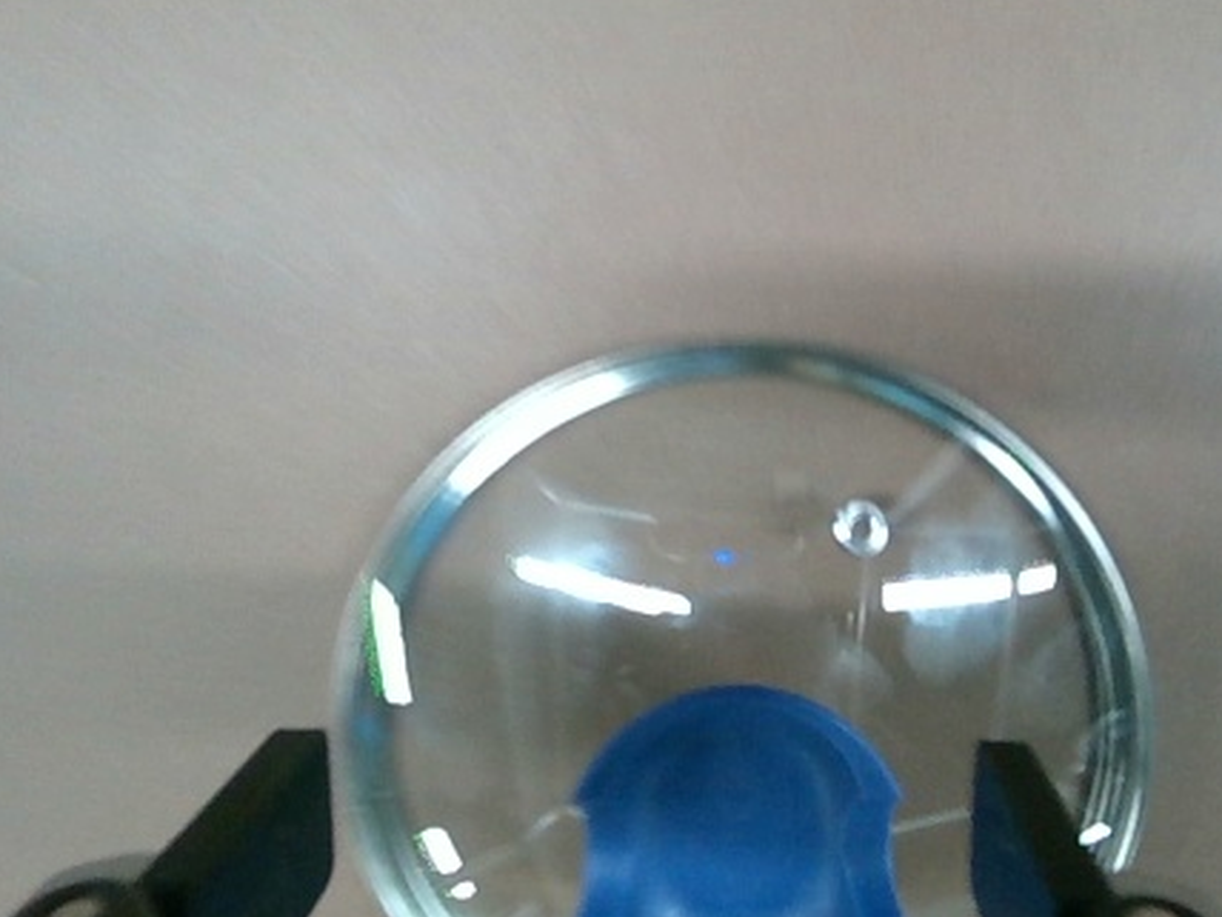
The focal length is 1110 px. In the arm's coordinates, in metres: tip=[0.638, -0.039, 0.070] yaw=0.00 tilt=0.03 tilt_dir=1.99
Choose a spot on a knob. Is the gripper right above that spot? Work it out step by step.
Knob: at (740, 849)
Where the gripper would land: (661, 759)
Offset right in the picture ≈ 0.013 m
Offset up in the picture ≈ -0.015 m
Picture right, in the arm's axes = (cos(yaw), sin(yaw)) = (cos(0.00), sin(0.00)) = (1.000, 0.000)
Picture up, in the arm's axes = (-sin(yaw), cos(yaw)) = (0.000, 1.000)
Move = offset right × picture right + offset up × picture up = 0.013 × (1.000, 0.000) + (-0.015) × (0.000, 1.000) = (0.013, -0.015) m
Target = tip + move = (0.638, -0.039) + (0.013, -0.015) = (0.651, -0.054) m
Length of the move = √(0.013² + (-0.015)²) = 0.01985 m
Lined up (within 0.02 m)? 0.01985 < 0.02, so yes
